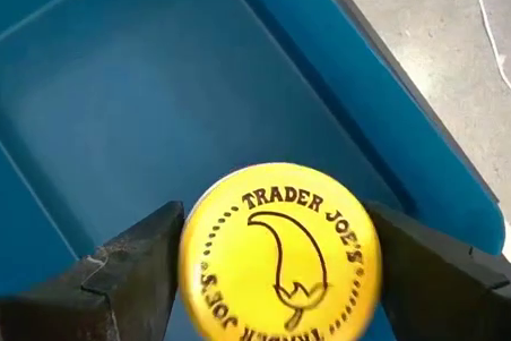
In this wrist-cam shot, is the blue bin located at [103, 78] right of the fingers? (Y/N)

N.

How far above or below the gripper's pointing line does the blue bin sit in the in-hand camera (inches)? Round it.

1 up

How far am I from the yellow lid, measured at the fingertips (inches)? Round it.

1

What's the depth of the blue bin in this frame (inches)? Round it.

9

